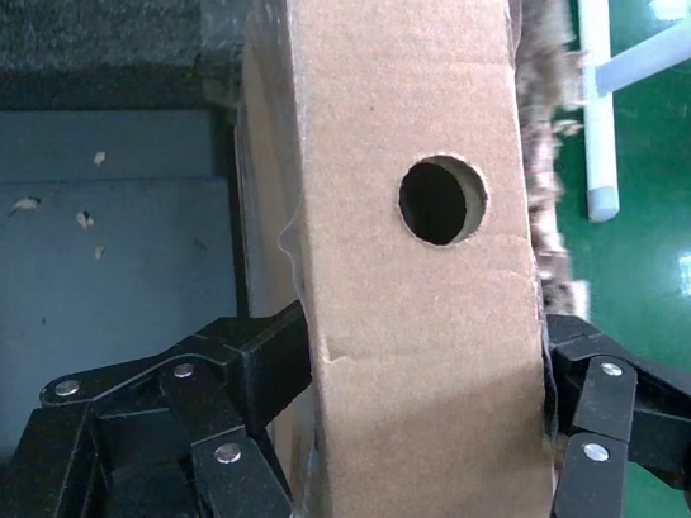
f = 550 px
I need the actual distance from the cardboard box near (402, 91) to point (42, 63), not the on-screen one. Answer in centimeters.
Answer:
21.6
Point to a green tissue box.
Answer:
no green tissue box visible
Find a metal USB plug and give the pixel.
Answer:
not in frame
